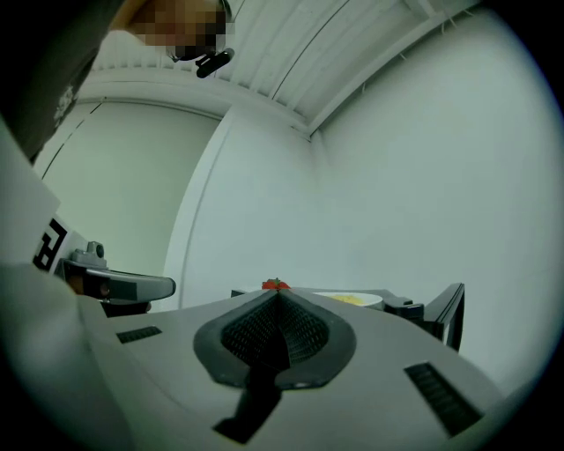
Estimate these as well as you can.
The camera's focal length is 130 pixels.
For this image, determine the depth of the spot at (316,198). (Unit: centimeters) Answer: Around 122.8 centimeters.
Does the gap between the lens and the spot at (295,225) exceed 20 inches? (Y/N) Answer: Y.
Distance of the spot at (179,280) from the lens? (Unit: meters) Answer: Around 0.537 meters.
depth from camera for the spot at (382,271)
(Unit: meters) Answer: Around 0.691 meters.
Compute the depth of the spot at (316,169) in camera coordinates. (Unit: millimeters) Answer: Around 1345 millimeters.
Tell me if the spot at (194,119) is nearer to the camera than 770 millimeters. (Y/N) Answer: N.
